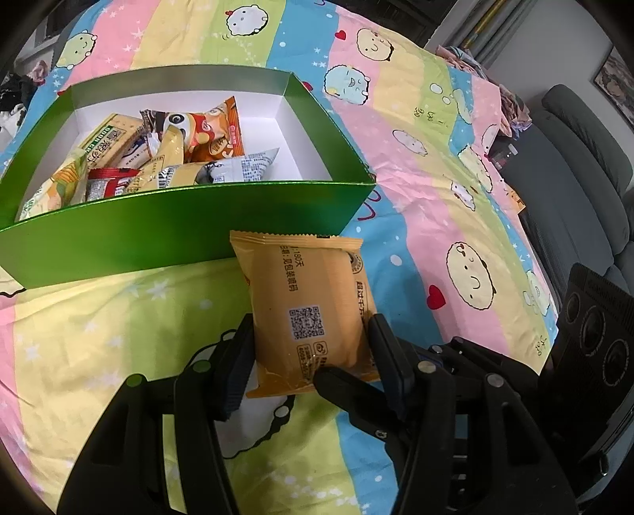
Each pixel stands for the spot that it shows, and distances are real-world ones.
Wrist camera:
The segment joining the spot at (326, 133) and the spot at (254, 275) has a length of 13.6 centimetres.
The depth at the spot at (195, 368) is 7.3 centimetres.
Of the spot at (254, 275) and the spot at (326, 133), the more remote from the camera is the spot at (326, 133).
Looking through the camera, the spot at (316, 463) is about 10.8 centimetres away.
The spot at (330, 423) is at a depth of 12.6 centimetres.
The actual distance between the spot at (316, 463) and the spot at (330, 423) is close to 2.9 centimetres.
